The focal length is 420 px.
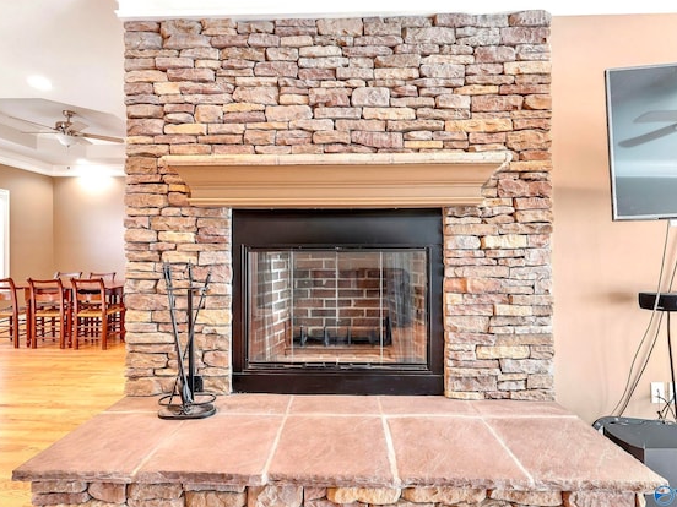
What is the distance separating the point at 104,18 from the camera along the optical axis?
2.30m

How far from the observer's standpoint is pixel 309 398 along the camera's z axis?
2.08m

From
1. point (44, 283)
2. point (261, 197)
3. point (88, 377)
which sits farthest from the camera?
point (44, 283)

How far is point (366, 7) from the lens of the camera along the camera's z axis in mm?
2049

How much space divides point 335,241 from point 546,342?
1.14 metres

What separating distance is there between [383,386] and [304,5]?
6.30 feet

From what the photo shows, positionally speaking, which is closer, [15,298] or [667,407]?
[667,407]

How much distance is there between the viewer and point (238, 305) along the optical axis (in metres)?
2.15

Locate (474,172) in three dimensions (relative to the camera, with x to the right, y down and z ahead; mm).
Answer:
(607, -366, 1897)

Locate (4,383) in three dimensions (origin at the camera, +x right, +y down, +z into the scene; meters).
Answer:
(-2.70, 1.06, 3.41)

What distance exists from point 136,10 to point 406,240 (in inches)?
68.9

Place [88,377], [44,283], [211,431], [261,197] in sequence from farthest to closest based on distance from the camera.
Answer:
[44,283]
[88,377]
[261,197]
[211,431]

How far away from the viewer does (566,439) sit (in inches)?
65.6

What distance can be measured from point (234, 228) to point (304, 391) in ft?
2.95

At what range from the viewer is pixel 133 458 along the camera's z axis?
4.92 feet

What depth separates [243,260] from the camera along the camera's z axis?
7.06 ft

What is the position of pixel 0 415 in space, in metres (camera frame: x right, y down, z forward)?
(-2.21, 1.06, 2.76)

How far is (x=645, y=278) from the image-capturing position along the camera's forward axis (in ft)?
6.88

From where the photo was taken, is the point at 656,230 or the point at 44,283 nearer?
the point at 656,230

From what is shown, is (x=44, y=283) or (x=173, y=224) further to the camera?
(x=44, y=283)

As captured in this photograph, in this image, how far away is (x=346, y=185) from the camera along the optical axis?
77.9 inches

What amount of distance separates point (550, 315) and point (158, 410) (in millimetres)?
1884

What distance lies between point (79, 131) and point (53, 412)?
3118 mm
